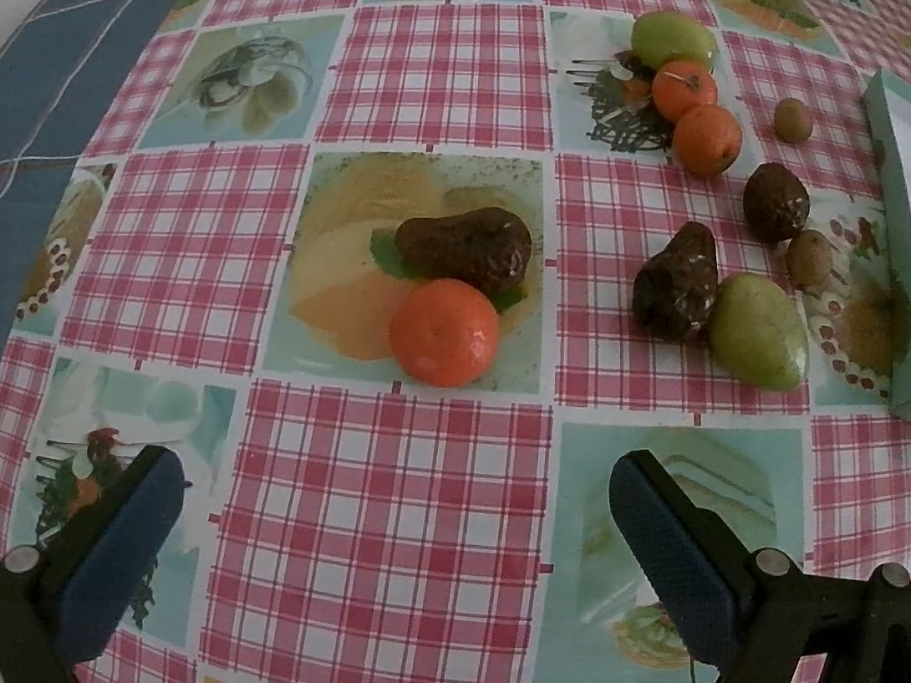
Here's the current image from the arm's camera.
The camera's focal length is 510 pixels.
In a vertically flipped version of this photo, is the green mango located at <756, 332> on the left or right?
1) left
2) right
2
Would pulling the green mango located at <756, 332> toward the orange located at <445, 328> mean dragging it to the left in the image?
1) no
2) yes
2
